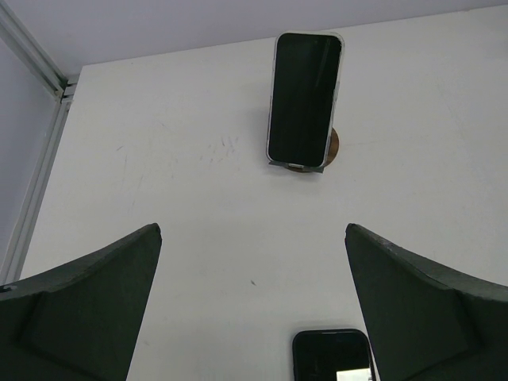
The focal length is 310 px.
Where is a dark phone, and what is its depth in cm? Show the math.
Pixel: (305, 95)
Edges: (271, 100), (335, 104)
Apparent size = √((335 - 271)² + (104 - 100)²) = 64 px
Real size ≈ 7.4 cm
Depth = focal length · real size / apparent size = 310 · 7.4 / 64 = 35.8 cm
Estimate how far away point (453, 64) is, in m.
0.475
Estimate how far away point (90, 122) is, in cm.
50.5
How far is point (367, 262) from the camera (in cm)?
12.1
